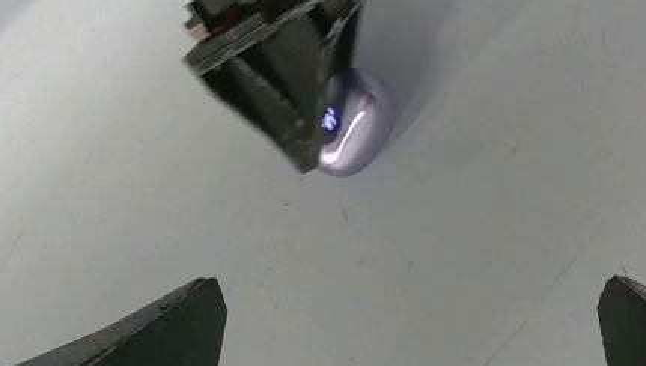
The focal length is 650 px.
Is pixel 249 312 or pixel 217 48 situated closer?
pixel 217 48

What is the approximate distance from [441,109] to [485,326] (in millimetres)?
131

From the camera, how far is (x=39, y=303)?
439 millimetres

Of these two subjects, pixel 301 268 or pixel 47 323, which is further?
pixel 47 323

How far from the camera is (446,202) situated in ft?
1.23

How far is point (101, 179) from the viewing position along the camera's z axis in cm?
44.5

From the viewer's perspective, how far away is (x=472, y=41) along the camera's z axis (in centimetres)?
39.0

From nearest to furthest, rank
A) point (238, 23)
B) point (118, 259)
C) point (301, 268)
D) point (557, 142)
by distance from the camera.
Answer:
point (238, 23) → point (557, 142) → point (301, 268) → point (118, 259)

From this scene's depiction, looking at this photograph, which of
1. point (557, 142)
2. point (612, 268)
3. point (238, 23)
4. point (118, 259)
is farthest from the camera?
point (118, 259)

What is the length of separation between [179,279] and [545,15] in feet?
0.90

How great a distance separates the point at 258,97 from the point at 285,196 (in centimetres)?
9.5

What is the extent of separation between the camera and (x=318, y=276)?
15.26 inches

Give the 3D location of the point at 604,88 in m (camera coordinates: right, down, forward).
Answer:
(0.164, -0.056, 0.361)

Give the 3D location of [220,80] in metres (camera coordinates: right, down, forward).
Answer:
(-0.047, -0.048, 0.316)

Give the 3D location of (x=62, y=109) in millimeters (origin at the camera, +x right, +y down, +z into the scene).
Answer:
(-173, -49, 465)

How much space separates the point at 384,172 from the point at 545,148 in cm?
9.6

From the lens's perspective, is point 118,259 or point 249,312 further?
point 118,259

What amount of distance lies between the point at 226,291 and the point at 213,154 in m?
0.09

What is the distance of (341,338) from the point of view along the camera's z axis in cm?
37.6

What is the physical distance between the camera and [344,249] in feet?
1.27

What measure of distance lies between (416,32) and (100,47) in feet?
0.71

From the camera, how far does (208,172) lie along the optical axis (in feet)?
1.39

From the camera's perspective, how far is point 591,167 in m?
0.35
